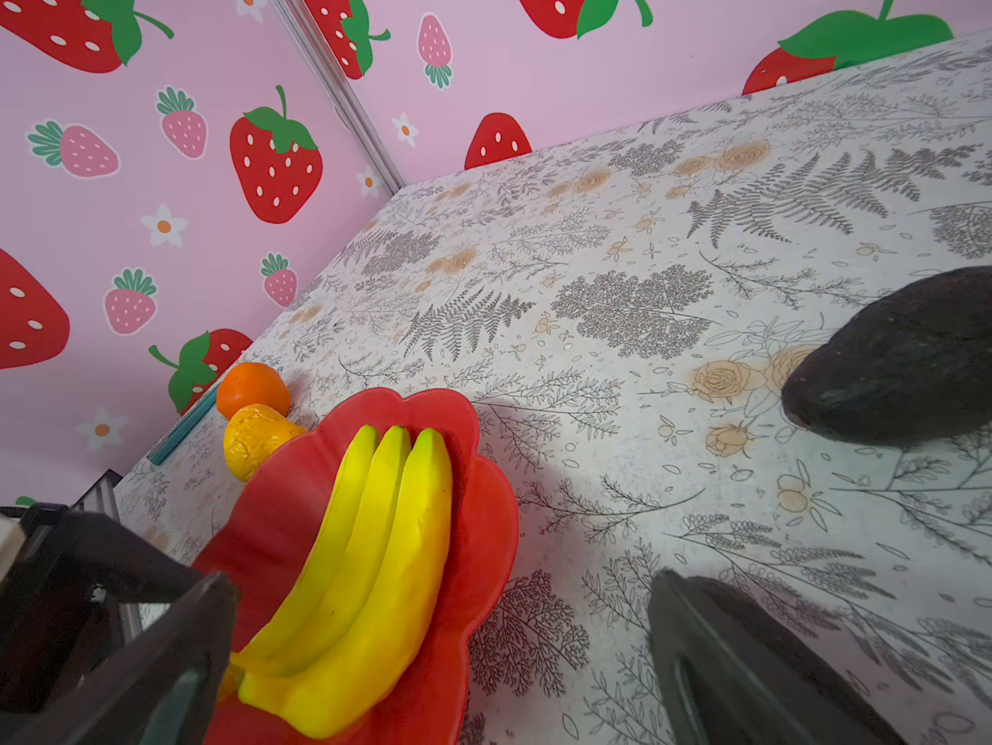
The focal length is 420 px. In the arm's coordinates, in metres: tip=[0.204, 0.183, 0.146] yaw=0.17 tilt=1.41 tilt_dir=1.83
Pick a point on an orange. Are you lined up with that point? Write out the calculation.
Orange: at (253, 385)
Where the gripper would land if it went straight down: below the image
Offset right in the image ≈ -0.283 m
Offset up in the image ≈ 0.308 m
Image right, in the arm's axes = (cos(yaw), sin(yaw)) = (cos(0.17), sin(0.17)) = (0.986, 0.169)
Image up, in the arm's axes = (-sin(yaw), cos(yaw)) = (-0.169, 0.986)
Move = offset right × image right + offset up × image up = -0.283 × (0.986, 0.169) + 0.308 × (-0.169, 0.986) = (-0.331, 0.256) m
Target = tip + move = (0.204, 0.183) + (-0.331, 0.256) = (-0.127, 0.439) m
Length of the move = √((-0.331)² + 0.256²) = 0.418 m
Lined up (within 0.02 m)? 0.418 ≥ 0.02, so no
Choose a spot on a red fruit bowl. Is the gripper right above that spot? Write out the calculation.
Red fruit bowl: at (261, 545)
Where the gripper would land if it went straight down: below the image
Offset right in the image ≈ -0.215 m
Offset up in the image ≈ 0.128 m
Image right, in the arm's axes = (cos(yaw), sin(yaw)) = (cos(0.17), sin(0.17)) = (0.986, 0.169)
Image up, in the arm's axes = (-sin(yaw), cos(yaw)) = (-0.169, 0.986)
Move = offset right × image right + offset up × image up = -0.215 × (0.986, 0.169) + 0.128 × (-0.169, 0.986) = (-0.234, 0.090) m
Target = tip + move = (0.204, 0.183) + (-0.234, 0.090) = (-0.030, 0.273) m
Length of the move = √((-0.234)² + 0.090²) = 0.251 m
Lined up (within 0.02 m)? 0.251 ≥ 0.02, so no
